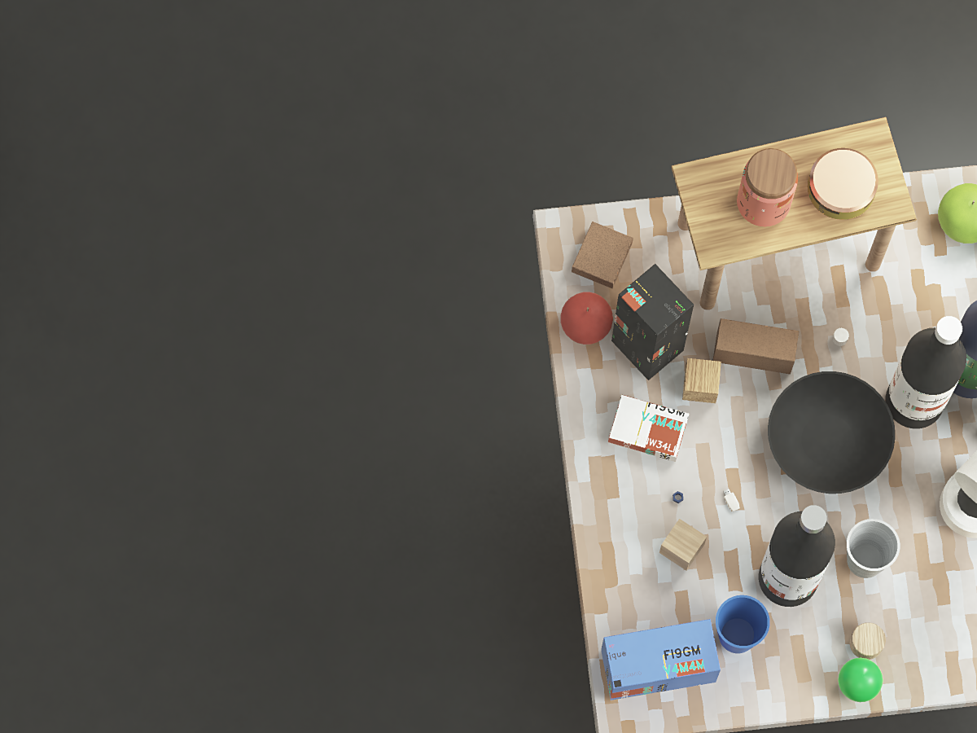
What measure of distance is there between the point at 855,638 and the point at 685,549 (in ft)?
0.782

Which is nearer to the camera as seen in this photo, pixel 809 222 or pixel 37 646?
pixel 809 222

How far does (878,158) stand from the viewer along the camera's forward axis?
3953 mm

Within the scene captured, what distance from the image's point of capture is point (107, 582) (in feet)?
15.172

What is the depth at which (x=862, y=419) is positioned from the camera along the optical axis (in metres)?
4.043

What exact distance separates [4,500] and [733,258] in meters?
1.304

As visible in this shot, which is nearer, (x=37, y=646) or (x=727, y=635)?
(x=727, y=635)

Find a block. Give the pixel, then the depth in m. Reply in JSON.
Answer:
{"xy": [701, 380], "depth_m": 4.021}

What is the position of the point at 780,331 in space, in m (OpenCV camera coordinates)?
(0.372, -0.044, 4.028)

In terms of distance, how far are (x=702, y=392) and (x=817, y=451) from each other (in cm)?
16.7

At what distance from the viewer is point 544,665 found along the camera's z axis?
4.594 meters

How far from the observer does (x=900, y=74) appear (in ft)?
15.988

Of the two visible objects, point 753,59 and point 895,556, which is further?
point 753,59

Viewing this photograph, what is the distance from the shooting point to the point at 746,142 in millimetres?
4838

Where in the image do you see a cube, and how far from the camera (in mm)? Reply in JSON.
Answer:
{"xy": [682, 544], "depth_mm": 3959}

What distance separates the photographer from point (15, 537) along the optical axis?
4.644 m

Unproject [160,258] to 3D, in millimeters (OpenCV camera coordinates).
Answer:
(-494, -163, 4774)

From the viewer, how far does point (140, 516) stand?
4.654 m

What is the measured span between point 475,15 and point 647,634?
134.9 centimetres
